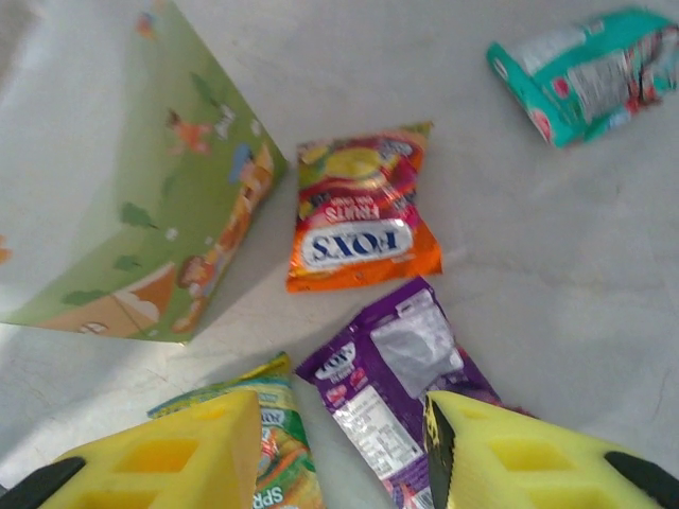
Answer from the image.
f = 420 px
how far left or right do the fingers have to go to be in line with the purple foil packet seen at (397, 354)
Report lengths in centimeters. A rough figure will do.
Right by 5cm.
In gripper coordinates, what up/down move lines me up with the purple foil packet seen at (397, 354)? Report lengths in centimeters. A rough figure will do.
Down by 14cm.
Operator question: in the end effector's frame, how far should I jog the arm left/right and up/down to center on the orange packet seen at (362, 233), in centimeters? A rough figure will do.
Right by 2cm, down by 7cm.
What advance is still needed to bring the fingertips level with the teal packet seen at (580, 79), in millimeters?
315mm.
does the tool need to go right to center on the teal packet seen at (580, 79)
Yes.
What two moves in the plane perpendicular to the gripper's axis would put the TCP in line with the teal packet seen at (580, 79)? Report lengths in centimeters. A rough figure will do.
Right by 21cm, up by 5cm.
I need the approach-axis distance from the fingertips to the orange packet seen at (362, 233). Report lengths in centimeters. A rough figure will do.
26cm.
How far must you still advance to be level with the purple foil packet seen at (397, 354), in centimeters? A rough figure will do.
19cm.
